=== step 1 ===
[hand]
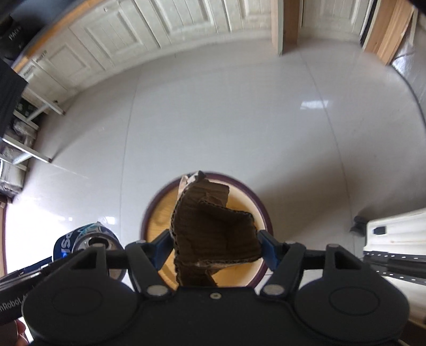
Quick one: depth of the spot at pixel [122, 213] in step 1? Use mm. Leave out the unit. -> 660
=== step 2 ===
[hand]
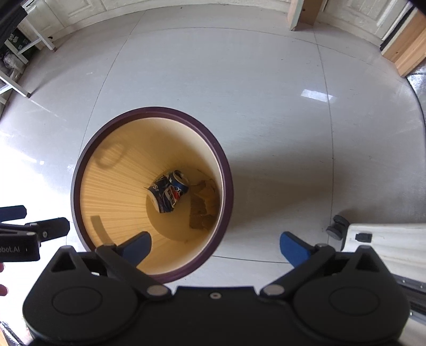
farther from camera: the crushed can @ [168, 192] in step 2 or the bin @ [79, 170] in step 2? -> crushed can
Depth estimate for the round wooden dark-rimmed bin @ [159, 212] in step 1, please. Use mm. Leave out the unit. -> 385
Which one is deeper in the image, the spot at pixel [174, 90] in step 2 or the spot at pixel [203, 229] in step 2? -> spot at pixel [174, 90] in step 2
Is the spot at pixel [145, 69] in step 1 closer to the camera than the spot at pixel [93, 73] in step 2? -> no
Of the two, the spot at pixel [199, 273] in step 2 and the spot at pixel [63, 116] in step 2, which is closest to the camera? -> spot at pixel [199, 273] in step 2
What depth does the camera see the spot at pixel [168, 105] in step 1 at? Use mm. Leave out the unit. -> 736
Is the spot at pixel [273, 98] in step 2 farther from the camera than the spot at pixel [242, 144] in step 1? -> no
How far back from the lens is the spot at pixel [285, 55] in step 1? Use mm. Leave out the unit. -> 696
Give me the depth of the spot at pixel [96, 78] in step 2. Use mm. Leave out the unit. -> 581
